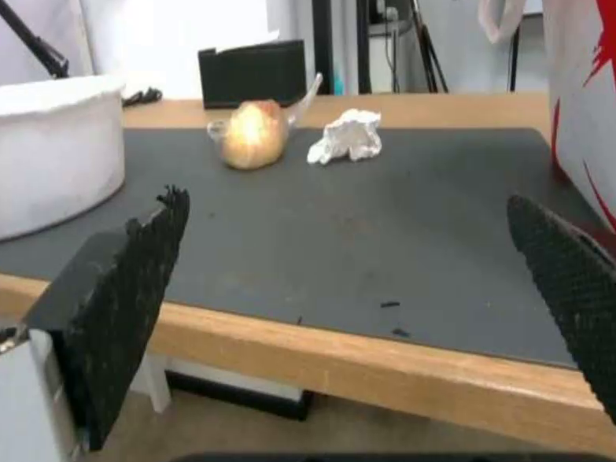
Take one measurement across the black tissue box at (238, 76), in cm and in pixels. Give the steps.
Actual size ≈ 23.1 cm
Edges: (201, 80), (304, 71)
Apparent size = sqrt((304 - 201)^2 + (80 - 71)^2) = 103 px
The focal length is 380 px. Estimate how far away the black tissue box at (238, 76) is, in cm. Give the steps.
Distance = focal length * actual size / apparent size = 380 * 23.1 / 103 = 85.2 cm
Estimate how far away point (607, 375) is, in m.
0.08
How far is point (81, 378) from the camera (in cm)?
7.5
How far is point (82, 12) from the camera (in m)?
1.03
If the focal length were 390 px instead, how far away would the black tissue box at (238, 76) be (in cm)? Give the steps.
Distance = focal length * actual size / apparent size = 390 * 23.1 / 103 = 87.5 cm
